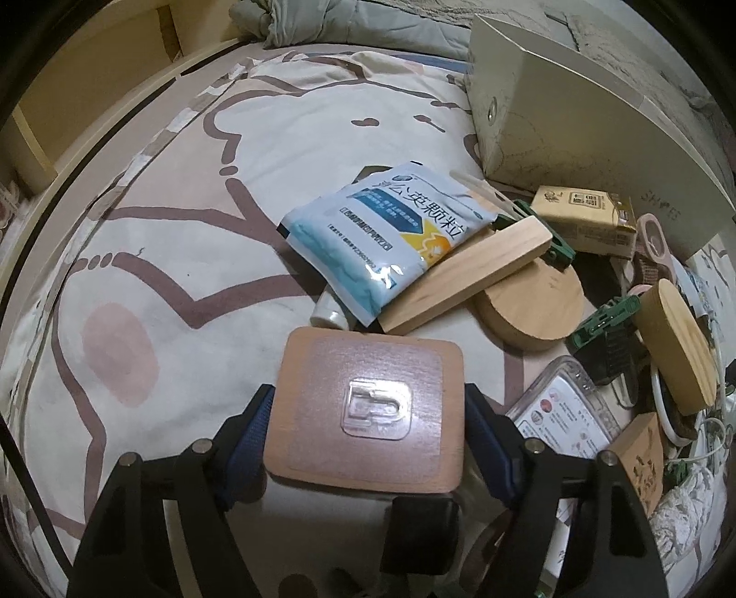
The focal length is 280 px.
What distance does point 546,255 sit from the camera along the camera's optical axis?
13.1cm

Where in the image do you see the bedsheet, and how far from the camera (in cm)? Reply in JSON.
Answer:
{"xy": [138, 230], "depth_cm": 13.5}

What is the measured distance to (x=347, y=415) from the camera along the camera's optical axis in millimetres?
98

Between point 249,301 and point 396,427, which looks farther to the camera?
point 249,301

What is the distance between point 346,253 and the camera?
0.116m

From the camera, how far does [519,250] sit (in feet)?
0.382

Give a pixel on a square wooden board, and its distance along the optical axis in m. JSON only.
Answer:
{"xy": [368, 410], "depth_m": 0.098}

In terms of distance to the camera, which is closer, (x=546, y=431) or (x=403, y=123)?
(x=546, y=431)

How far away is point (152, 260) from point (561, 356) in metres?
0.230

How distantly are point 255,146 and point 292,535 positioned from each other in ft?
0.820

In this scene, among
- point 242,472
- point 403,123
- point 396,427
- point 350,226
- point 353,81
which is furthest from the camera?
point 353,81

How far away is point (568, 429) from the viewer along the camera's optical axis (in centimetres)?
10.6

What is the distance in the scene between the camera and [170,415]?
0.333 feet

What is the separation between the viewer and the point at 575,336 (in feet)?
0.410

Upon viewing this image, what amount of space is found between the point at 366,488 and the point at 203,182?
20.5cm

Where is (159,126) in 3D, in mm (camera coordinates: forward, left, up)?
(236, 275, 251)

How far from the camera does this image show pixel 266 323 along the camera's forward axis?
12.7 cm

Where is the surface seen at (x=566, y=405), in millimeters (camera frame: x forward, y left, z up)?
(111, -102, -46)

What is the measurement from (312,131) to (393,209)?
141 millimetres
